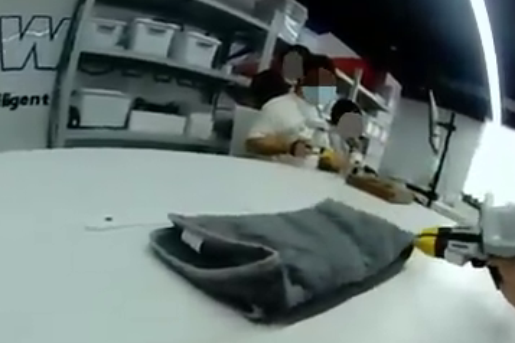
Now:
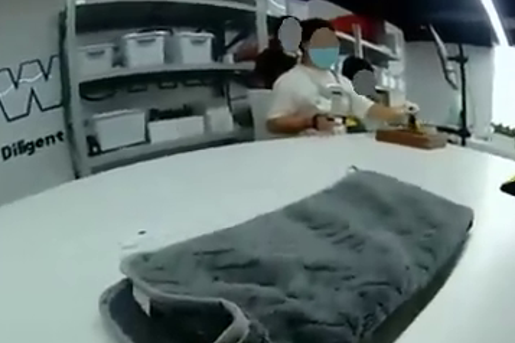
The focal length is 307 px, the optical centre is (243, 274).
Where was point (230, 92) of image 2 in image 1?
[217, 101]
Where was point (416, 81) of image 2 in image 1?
[399, 136]
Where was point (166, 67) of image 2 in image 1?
[167, 60]
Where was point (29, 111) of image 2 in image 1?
[24, 66]
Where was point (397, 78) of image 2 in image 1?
[382, 129]
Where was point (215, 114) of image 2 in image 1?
[198, 119]
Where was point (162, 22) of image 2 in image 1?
[177, 16]
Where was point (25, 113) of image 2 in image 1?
[20, 66]
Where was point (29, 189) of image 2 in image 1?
[1, 144]
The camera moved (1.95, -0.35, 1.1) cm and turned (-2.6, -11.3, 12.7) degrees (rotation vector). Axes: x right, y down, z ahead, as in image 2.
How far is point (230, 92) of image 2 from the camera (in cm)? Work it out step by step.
In image 1: (217, 101)
Lens distortion: too large to triangulate
Estimated depth ≈ 264.6 cm
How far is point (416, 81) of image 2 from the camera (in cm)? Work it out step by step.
In image 1: (399, 136)
Lens distortion: too large to triangulate
Estimated depth ≈ 407.4 cm
